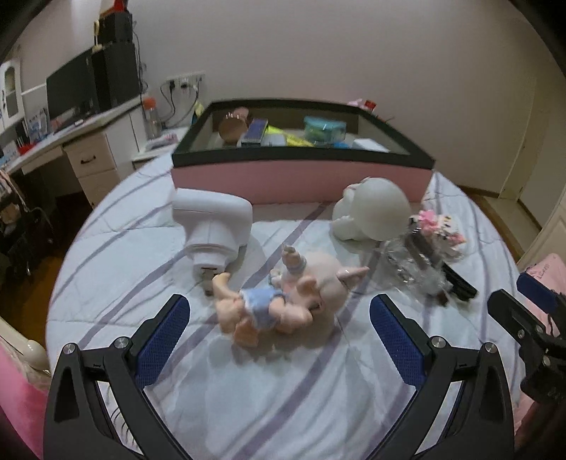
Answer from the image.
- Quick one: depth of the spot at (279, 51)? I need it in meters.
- About 0.91 m
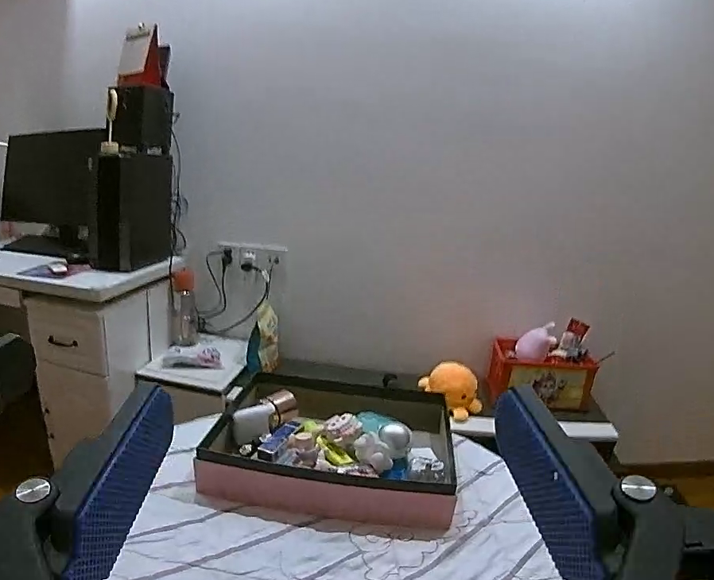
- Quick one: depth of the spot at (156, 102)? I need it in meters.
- About 1.39 m
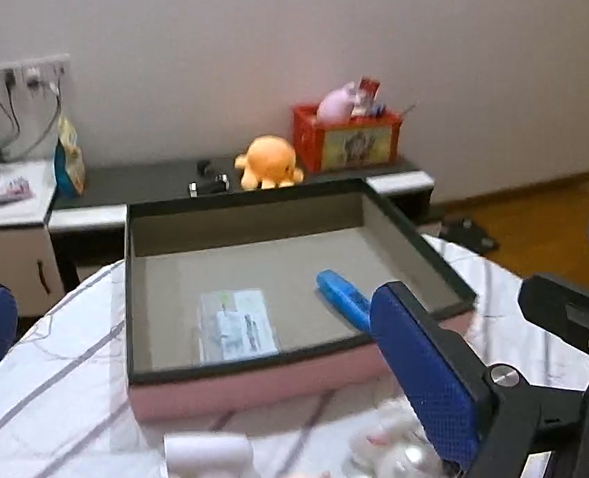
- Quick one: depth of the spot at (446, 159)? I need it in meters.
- About 1.82 m
